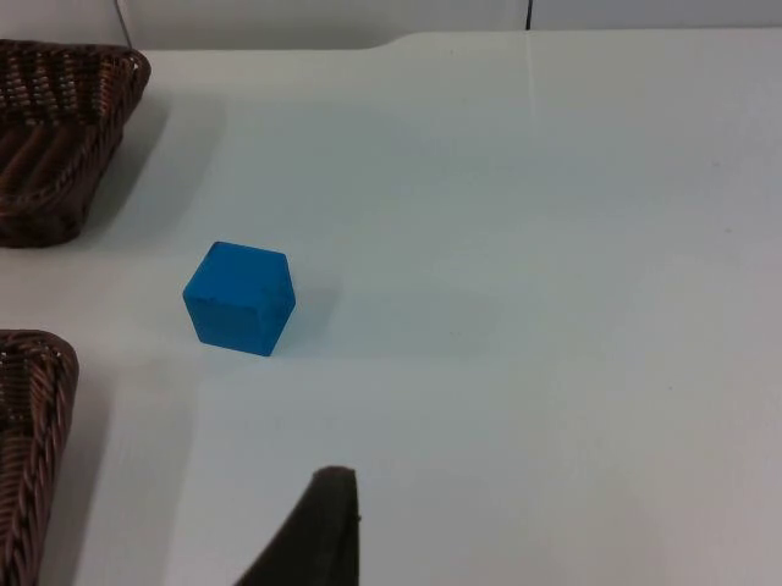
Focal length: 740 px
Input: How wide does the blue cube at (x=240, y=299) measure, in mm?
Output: Approximately 72 millimeters
